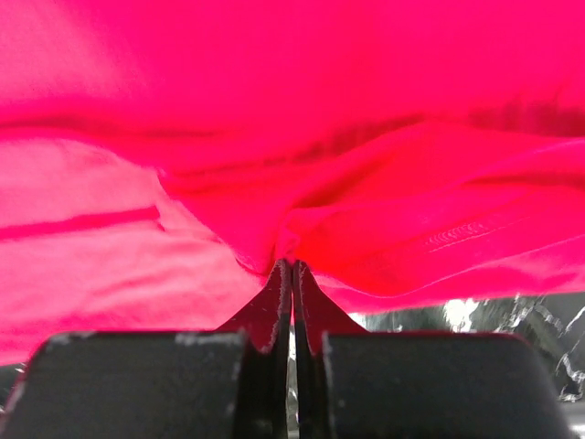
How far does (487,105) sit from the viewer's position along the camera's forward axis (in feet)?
0.51

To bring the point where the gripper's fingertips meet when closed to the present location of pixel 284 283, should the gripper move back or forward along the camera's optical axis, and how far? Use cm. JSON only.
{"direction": "back", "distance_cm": 3.2}

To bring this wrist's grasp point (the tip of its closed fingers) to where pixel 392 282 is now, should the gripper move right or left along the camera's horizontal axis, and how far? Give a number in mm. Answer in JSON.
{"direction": "right", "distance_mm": 53}

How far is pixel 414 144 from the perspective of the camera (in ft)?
0.54

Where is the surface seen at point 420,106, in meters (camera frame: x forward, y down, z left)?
(0.156, -0.051, -0.055)

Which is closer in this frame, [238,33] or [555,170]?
[238,33]

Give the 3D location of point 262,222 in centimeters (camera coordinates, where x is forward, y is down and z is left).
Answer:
(17.4, 0.0, 1.6)

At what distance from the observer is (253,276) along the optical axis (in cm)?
20.6

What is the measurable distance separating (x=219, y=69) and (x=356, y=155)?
7.0 cm

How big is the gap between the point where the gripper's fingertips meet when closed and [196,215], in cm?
5.9

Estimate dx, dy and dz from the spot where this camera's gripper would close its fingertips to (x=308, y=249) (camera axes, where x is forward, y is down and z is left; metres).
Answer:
(0.036, -0.006, -0.008)

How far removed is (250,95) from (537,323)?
0.768 ft

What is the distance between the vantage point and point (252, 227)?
174 mm

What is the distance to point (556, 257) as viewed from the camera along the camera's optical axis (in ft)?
0.63

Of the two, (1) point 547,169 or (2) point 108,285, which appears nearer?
(1) point 547,169

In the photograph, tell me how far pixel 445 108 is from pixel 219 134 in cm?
10.2

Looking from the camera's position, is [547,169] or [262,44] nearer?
[262,44]

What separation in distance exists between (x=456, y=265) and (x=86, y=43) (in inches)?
7.76

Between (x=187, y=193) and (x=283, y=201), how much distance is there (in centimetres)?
4.7

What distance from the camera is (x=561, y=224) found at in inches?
7.01

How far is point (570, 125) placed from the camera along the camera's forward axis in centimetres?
15.9

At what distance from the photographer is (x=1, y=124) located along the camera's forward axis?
157 mm

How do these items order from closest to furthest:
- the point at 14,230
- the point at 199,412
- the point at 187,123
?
1. the point at 199,412
2. the point at 187,123
3. the point at 14,230

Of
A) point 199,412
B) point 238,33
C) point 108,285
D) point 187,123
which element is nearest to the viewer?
point 199,412

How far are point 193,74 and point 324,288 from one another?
0.13 m

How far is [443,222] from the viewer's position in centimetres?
18.0

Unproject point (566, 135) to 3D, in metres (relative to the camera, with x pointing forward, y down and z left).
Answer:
(0.160, -0.040, -0.123)
